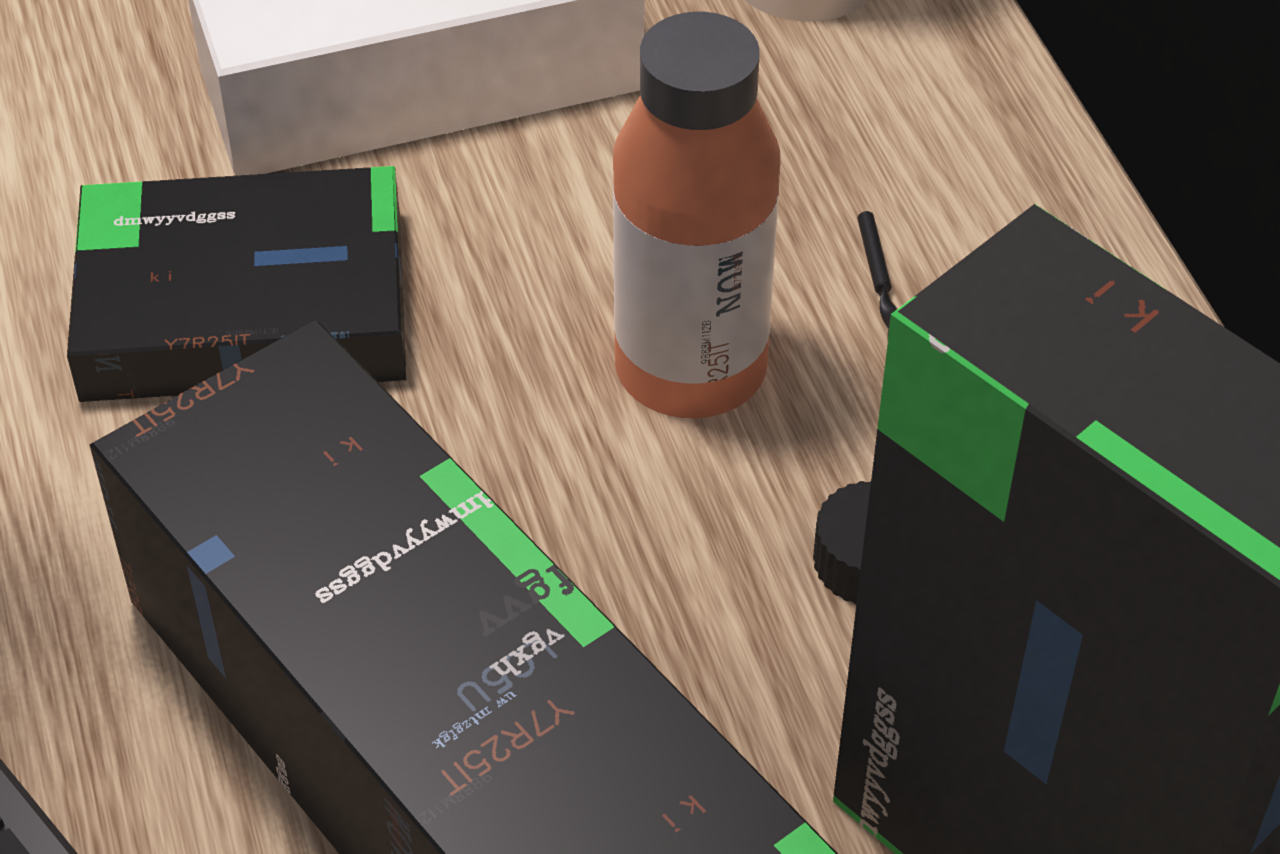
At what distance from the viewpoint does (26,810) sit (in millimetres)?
587

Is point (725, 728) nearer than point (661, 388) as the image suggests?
Yes

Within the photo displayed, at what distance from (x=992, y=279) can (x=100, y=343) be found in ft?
0.97

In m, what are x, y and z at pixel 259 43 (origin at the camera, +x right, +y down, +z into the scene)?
(-0.112, -0.113, 0.720)

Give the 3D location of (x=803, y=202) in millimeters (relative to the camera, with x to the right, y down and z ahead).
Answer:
(50, -68, 741)

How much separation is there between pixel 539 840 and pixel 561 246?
0.25m

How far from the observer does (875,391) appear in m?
0.69

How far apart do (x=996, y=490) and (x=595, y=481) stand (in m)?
0.21

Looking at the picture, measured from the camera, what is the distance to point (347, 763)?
1.790 ft

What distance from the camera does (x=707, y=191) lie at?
62.1 cm

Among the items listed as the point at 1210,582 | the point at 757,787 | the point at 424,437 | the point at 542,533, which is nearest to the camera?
the point at 1210,582

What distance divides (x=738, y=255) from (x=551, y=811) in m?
0.18

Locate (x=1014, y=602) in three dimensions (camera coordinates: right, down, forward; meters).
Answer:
(0.076, 0.035, 0.493)

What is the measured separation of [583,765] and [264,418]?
127 millimetres

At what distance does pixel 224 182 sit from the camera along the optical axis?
71.6cm

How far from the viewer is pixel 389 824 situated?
21.35 inches

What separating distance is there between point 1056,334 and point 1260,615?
6.7 centimetres

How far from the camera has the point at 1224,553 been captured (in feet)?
1.42

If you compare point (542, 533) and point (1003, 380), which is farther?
point (542, 533)

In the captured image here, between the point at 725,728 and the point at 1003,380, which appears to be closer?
the point at 1003,380

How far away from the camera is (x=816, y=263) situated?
72.5 cm

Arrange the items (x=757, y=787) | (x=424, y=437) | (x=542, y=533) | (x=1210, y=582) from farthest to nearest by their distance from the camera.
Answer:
(x=542, y=533) → (x=424, y=437) → (x=757, y=787) → (x=1210, y=582)

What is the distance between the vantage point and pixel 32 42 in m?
0.79
